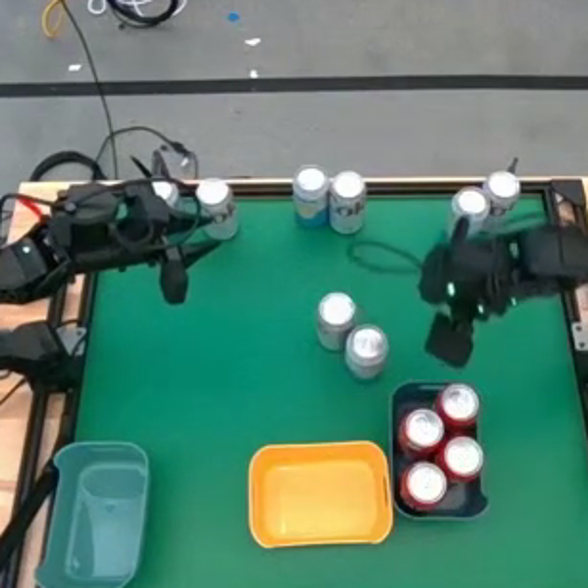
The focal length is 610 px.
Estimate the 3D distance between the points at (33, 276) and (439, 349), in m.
0.518
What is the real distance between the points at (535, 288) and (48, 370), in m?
0.702
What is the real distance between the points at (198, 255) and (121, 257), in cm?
10.8
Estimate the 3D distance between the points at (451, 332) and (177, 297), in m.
0.370
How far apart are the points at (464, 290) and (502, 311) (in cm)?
9.8
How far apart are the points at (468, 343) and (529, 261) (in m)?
0.176
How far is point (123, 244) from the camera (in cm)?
80.5
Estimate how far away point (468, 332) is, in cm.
82.9
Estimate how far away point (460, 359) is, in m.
0.801
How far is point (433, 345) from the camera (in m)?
0.800
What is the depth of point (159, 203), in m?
0.799
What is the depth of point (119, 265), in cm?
82.3
